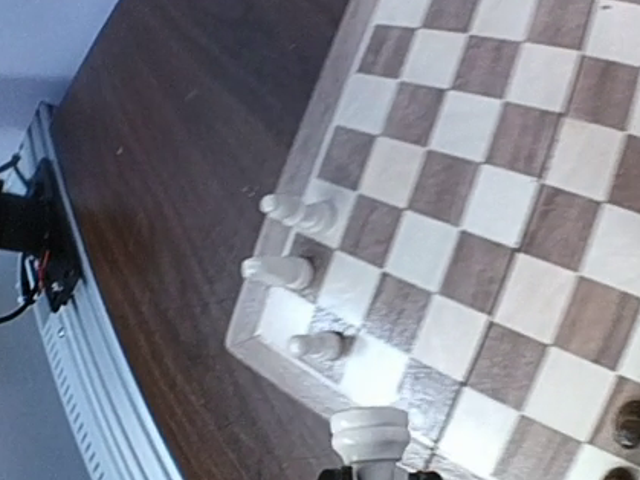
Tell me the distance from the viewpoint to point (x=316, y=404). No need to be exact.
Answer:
26 cm
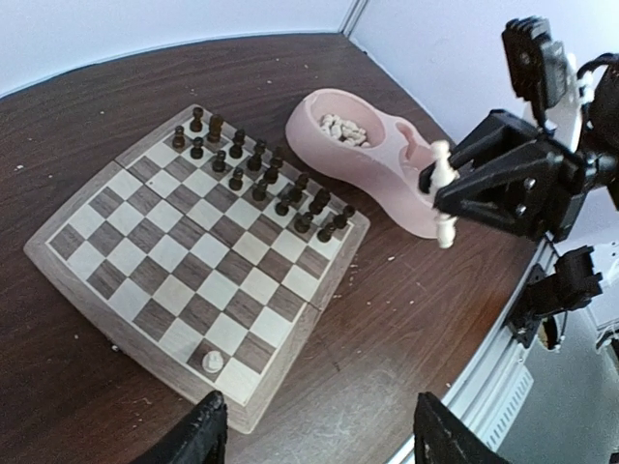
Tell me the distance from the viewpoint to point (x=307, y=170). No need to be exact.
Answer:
44 cm
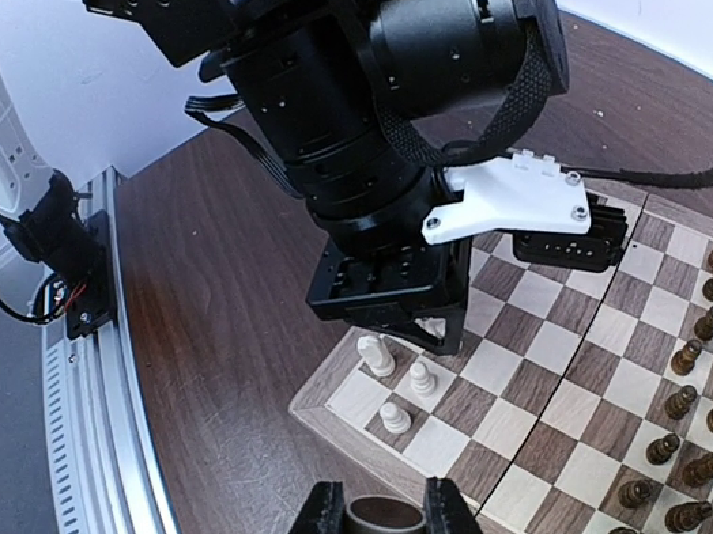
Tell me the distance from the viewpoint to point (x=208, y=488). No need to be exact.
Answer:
30 cm
